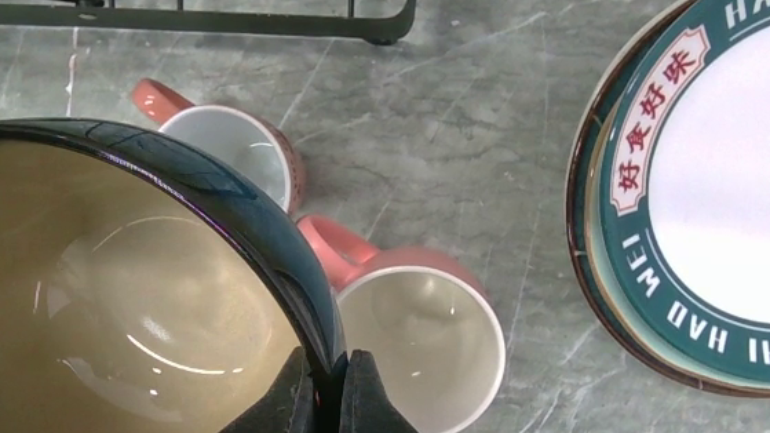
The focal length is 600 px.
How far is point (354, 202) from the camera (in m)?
0.349
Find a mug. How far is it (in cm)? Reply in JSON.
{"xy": [418, 315], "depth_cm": 36.1}
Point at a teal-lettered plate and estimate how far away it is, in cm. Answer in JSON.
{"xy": [766, 197], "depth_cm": 29.0}
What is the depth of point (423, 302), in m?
0.358
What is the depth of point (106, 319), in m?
0.183
